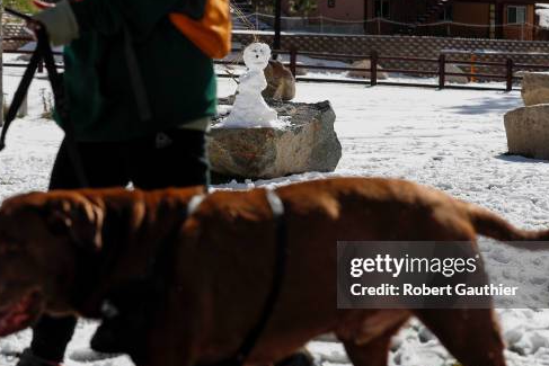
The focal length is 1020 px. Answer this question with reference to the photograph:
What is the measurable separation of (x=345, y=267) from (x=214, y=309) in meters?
0.42

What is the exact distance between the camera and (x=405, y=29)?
42003 millimetres

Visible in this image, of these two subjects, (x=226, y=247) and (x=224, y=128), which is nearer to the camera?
(x=226, y=247)

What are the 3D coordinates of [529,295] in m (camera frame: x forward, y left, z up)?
(5.33, -1.34, -0.59)

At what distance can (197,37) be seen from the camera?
3185 mm

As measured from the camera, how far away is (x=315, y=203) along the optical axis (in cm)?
277

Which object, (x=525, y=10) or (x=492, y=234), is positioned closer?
(x=492, y=234)

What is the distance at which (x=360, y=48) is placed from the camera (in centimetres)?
3698

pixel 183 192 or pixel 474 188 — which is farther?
pixel 474 188

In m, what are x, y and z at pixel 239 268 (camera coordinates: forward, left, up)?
(2.61, 0.09, -0.22)

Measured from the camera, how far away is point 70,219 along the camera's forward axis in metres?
2.49

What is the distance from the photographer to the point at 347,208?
2798 mm

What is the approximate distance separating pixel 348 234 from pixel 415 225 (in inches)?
8.0

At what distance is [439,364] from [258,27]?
37.6 meters

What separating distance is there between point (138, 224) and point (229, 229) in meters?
0.24

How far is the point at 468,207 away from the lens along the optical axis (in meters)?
3.04

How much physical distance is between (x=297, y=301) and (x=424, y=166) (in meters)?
8.67

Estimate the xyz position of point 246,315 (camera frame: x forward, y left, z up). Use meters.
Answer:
(2.64, 0.07, -0.35)

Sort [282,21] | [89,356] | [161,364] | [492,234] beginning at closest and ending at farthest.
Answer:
[161,364], [492,234], [89,356], [282,21]

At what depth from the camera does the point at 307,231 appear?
8.93 feet

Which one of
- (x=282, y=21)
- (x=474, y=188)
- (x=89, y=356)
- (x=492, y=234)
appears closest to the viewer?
(x=492, y=234)

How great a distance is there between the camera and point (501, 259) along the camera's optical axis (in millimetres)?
6079

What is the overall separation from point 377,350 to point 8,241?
1.25m
